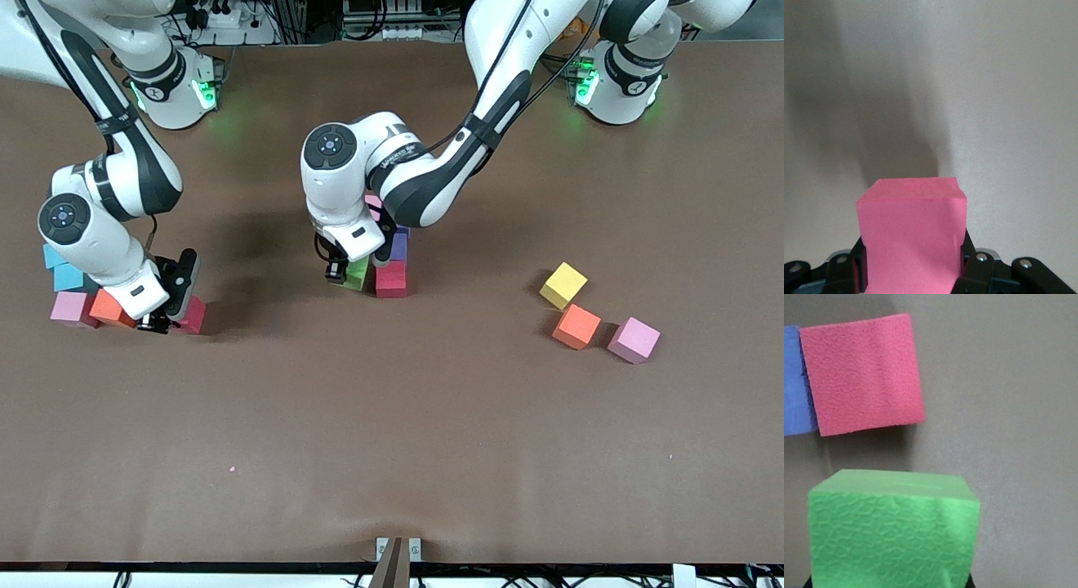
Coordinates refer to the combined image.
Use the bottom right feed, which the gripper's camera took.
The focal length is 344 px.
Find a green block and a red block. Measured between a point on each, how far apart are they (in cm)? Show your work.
Green block: pixel (891, 561), depth ~ 11.9 cm
Red block: pixel (862, 374), depth ~ 18.6 cm
Offset in the image plane ~ 8.3 cm
Depth offset = 18.6 - 11.9 = 6.7 cm
Total distance = sqrt(offset in the image plane**2 + depth offset**2) = sqrt(8.3**2 + 6.7**2) = 10.7 cm
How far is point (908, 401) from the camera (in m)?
0.19
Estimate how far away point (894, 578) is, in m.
0.12
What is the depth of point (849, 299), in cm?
23.2
